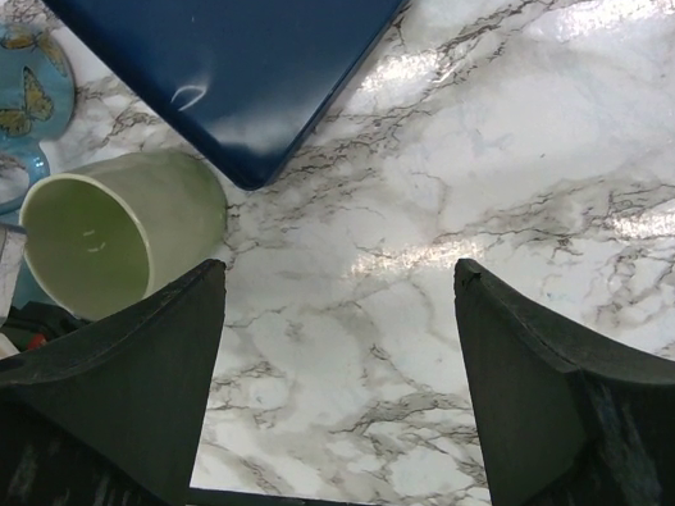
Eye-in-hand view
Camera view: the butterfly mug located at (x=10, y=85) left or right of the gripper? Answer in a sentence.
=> Measured against the claw, the butterfly mug located at (x=10, y=85) lies left.
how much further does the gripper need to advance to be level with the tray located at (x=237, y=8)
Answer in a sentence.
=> Depth-wise, along the approach, the tray lies in front of the fingers by 205 millimetres.
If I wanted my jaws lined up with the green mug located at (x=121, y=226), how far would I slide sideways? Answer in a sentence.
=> The TCP must translate sideways to align with the green mug located at (x=121, y=226), by 150 millimetres left.
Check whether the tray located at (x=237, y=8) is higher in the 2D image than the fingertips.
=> Yes.
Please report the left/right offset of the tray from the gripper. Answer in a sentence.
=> With respect to the gripper tips, the lateral displacement of the tray is 66 millimetres left.
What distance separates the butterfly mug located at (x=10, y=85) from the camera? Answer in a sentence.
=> Seen from the camera, the butterfly mug located at (x=10, y=85) lies at a depth of 309 millimetres.
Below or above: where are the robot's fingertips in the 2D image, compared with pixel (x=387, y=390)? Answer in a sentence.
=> The robot's fingertips appear above pixel (x=387, y=390) in the 2D image.
